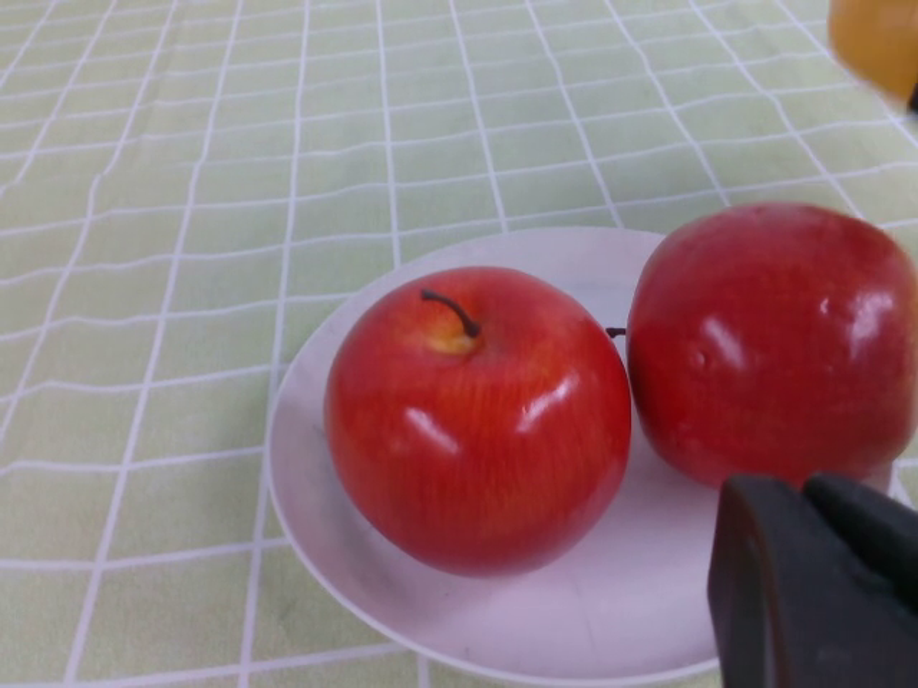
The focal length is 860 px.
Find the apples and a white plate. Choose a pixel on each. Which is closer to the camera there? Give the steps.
Apples: at (479, 416), depth ≈ 19.9 cm
White plate: at (474, 618), depth ≈ 23.6 cm
Comparison: 19.9 < 23.6
Closer to the camera: apples
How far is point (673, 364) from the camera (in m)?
0.226
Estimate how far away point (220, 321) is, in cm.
34.6
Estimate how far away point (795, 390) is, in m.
0.208
